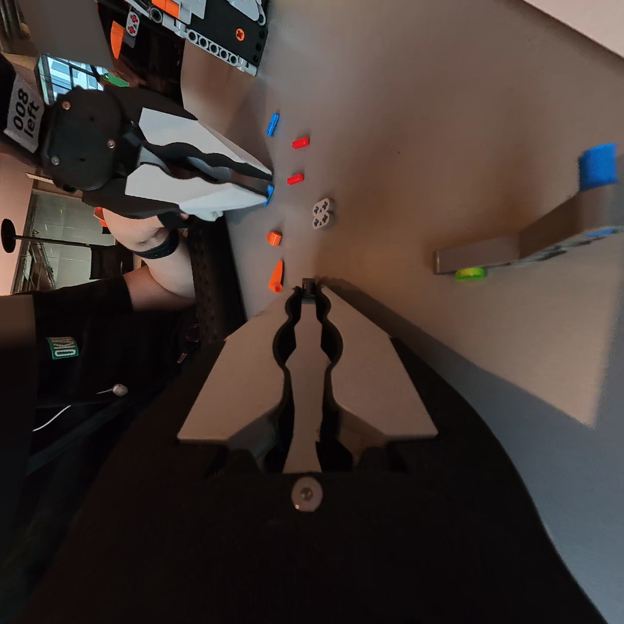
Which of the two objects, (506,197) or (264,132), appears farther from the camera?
(264,132)

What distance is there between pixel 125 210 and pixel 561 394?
258 mm

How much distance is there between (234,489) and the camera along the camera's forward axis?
51 mm

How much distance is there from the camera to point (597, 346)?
65 mm

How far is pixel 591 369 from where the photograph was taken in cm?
6.6

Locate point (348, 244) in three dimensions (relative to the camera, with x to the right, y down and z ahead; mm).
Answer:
(19, -35, 137)

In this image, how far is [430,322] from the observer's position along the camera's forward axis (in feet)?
0.330

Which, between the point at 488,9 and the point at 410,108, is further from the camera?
the point at 410,108

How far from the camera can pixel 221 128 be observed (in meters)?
0.318

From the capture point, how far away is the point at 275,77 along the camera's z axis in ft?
0.671

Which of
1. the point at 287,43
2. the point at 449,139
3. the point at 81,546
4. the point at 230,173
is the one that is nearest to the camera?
the point at 81,546

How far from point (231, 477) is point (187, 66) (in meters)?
0.684

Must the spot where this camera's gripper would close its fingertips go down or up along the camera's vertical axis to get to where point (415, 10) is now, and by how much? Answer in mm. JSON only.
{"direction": "up", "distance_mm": 109}

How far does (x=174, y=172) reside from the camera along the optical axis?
0.232 m

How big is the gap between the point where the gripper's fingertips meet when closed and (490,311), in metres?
0.092

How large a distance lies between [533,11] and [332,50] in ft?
0.356

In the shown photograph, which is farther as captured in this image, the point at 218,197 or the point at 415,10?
the point at 218,197

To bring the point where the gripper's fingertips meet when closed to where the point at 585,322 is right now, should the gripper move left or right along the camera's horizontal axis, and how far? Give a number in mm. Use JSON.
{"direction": "right", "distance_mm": 71}

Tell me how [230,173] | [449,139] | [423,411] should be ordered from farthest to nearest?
1. [230,173]
2. [449,139]
3. [423,411]

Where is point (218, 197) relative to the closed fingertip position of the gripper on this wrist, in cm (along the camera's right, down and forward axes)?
(-6.8, -7.3, 4.2)

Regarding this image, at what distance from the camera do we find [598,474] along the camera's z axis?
0.065 meters

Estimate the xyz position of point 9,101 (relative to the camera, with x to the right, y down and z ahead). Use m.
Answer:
(-0.181, -0.125, 0.156)

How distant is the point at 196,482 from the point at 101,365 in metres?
0.358

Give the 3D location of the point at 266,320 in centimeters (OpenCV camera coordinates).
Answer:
(-1.9, 0.3, 10.6)

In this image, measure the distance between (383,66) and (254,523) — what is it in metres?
0.172

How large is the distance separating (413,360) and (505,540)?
48 mm

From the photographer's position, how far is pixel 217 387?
77 millimetres
